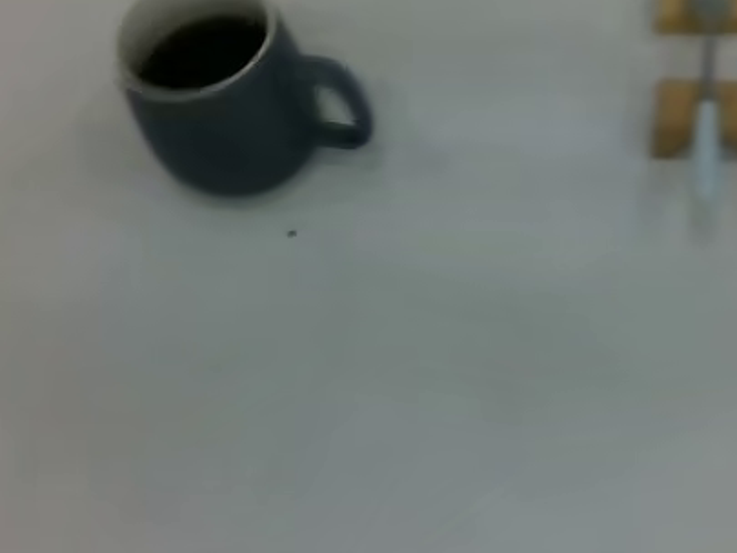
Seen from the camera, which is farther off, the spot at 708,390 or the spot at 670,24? spot at 670,24
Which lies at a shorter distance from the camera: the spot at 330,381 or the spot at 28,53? spot at 330,381
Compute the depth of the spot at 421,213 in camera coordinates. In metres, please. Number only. 0.564
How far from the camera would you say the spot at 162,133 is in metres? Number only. 0.550
